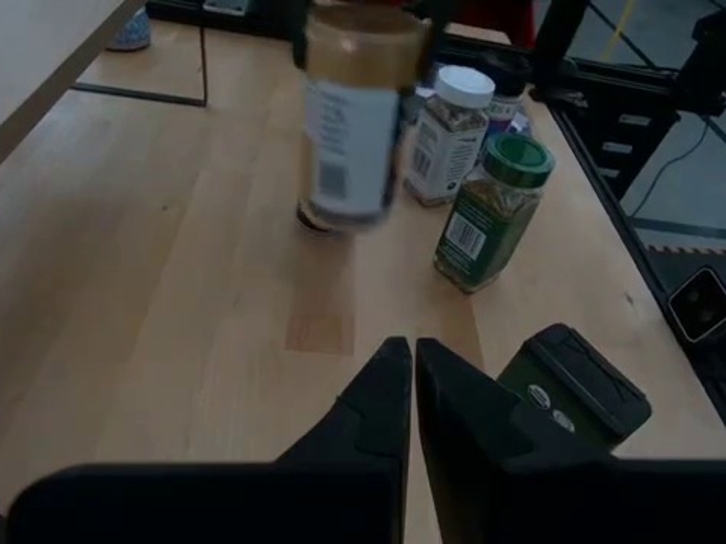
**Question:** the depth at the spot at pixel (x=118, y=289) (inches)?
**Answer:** 12.3

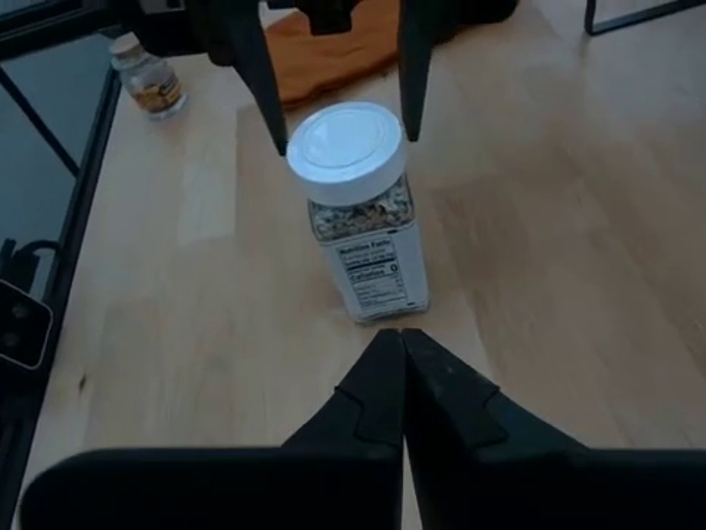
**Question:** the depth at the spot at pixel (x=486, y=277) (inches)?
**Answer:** 10.2

